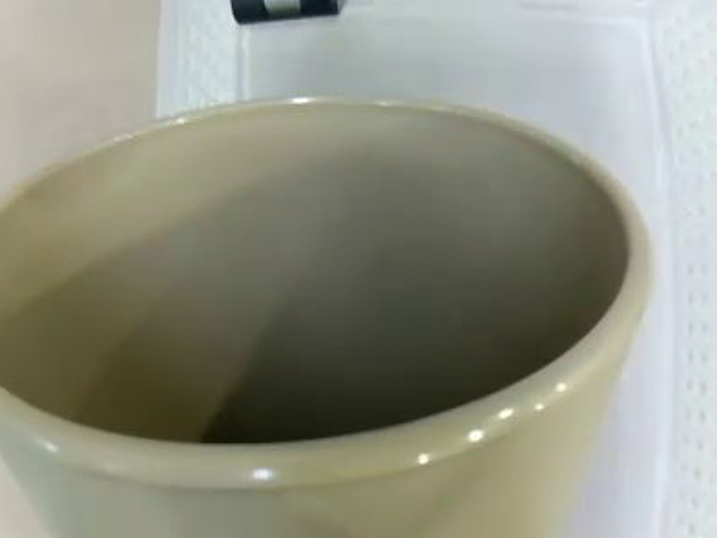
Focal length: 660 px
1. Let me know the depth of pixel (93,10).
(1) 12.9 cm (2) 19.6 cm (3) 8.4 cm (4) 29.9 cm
(4)
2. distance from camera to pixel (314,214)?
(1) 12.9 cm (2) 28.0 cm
(1)
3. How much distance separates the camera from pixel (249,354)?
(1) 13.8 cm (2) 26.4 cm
(1)
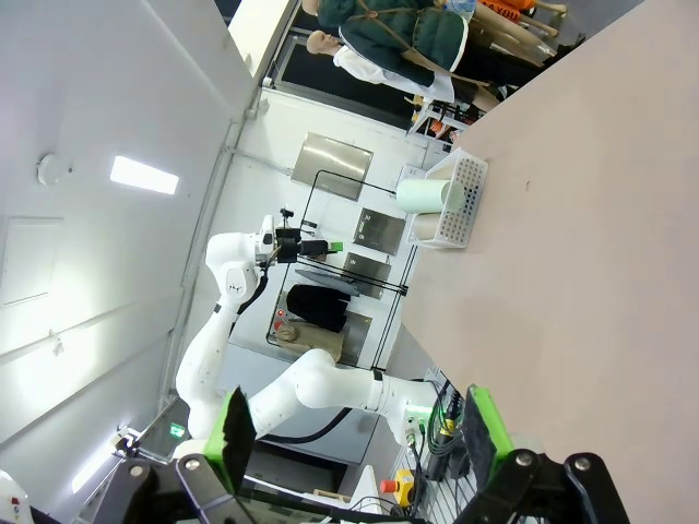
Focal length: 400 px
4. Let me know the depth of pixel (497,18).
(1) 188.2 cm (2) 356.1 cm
(1)
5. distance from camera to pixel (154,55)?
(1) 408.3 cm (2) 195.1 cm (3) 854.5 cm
(2)
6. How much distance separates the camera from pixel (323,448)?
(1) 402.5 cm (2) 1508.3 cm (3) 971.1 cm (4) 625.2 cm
(1)
